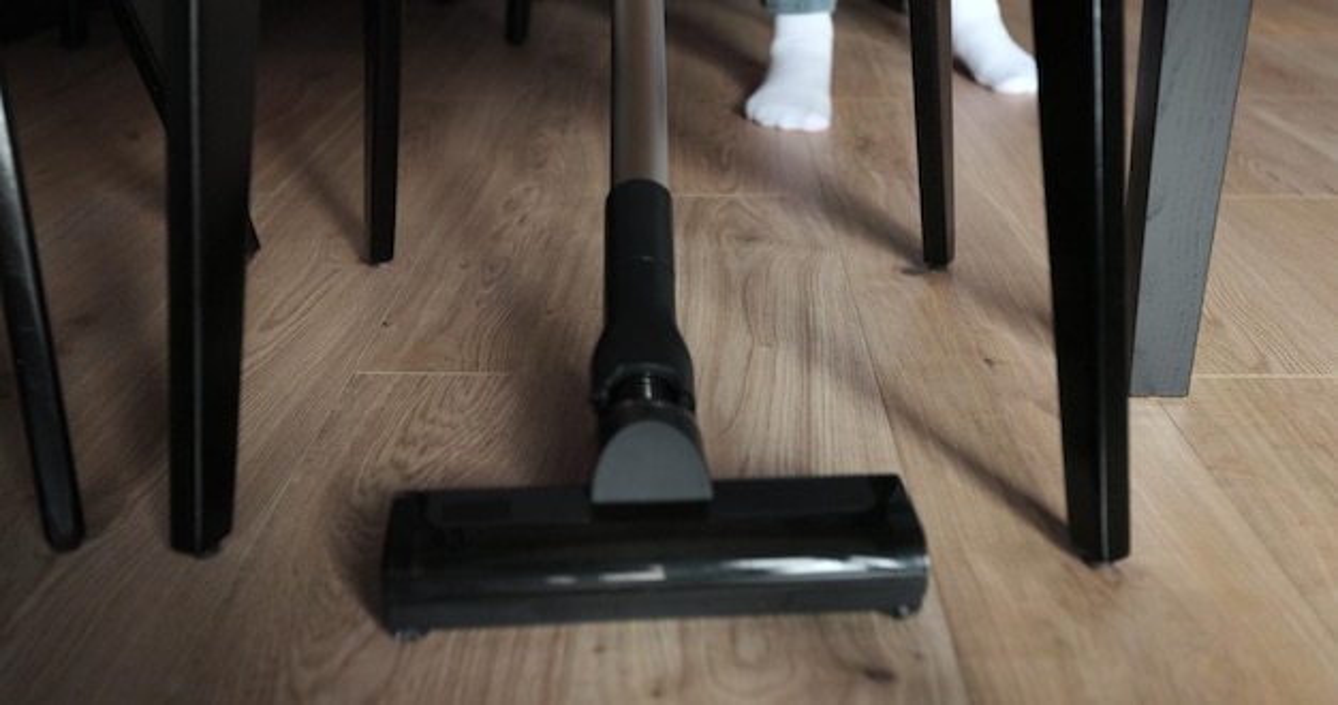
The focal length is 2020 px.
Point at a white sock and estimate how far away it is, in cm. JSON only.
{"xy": [798, 75], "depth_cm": 196.2}
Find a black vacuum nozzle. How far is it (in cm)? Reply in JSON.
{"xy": [652, 556], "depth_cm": 106.1}
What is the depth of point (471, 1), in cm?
248.2
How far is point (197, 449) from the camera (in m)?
1.09
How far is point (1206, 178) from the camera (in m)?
1.24
